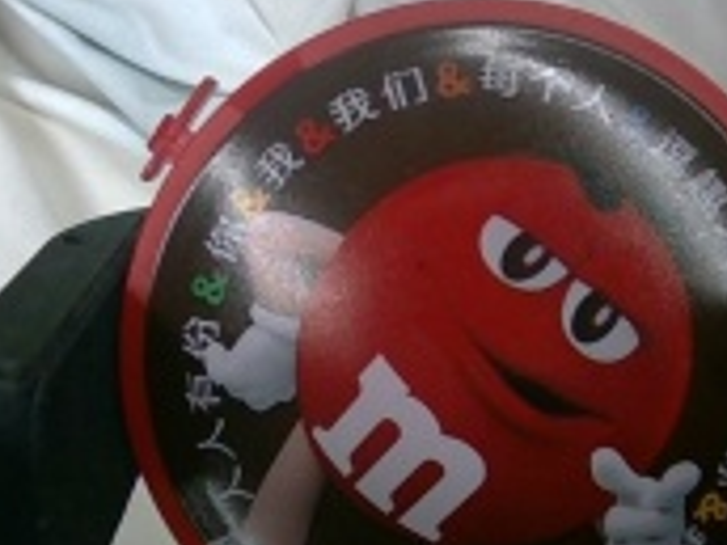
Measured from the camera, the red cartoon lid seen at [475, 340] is 78 mm away.
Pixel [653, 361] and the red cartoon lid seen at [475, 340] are 15 mm apart.
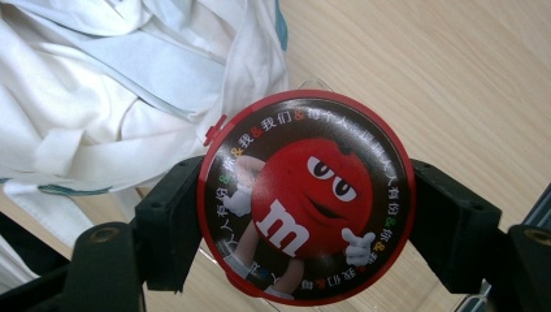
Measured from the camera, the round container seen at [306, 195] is 76 mm away.
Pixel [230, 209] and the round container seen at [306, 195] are 21 mm apart.
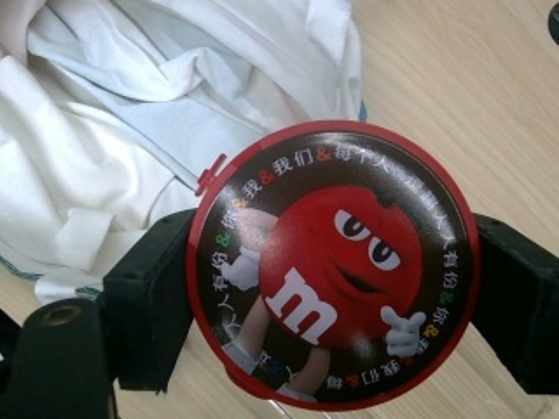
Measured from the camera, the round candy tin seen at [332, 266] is 77 mm away.
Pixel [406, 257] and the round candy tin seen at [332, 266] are 15 mm apart.
